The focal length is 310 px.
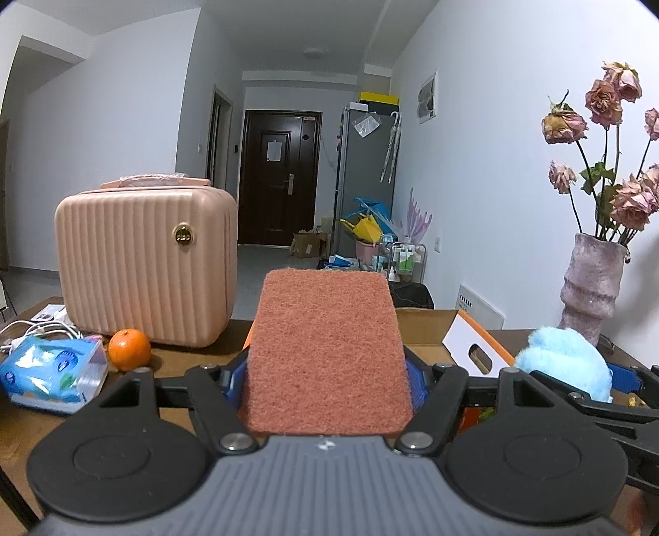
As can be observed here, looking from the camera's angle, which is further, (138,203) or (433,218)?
(433,218)

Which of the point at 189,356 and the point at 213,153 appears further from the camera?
the point at 213,153

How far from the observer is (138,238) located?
14.29 inches

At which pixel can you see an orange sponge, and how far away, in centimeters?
(325, 351), 12.7 centimeters

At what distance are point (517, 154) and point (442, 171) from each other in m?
0.772

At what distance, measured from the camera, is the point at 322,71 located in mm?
3763

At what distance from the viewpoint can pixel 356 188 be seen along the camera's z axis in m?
2.883

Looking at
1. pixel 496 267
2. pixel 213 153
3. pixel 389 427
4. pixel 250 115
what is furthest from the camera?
pixel 250 115

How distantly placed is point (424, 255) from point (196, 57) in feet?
8.778

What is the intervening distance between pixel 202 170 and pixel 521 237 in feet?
9.931

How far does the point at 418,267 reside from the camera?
2014mm

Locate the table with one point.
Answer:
[25,433]

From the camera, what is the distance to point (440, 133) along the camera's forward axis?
176.6 cm

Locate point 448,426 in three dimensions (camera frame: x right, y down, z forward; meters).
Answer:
(0.029, 0.037, 0.065)

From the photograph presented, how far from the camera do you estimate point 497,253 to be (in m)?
1.168

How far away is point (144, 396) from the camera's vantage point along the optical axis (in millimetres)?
74

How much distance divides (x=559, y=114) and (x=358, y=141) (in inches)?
106.83

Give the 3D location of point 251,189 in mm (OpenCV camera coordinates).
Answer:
(-1184, -1328, 4521)

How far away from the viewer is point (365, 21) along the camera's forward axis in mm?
2239
